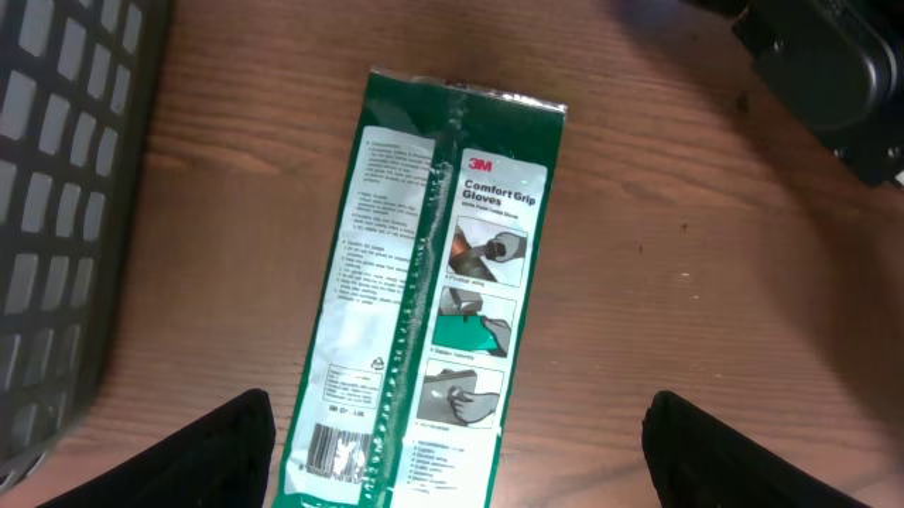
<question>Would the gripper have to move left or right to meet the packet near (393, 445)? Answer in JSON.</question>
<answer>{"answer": "left"}</answer>
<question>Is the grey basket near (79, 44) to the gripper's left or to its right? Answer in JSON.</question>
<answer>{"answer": "left"}</answer>
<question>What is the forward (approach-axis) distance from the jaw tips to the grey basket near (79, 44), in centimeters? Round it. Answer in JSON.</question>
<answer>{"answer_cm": 17}</answer>
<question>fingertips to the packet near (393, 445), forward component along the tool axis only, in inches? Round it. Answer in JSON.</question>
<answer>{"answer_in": 6}</answer>
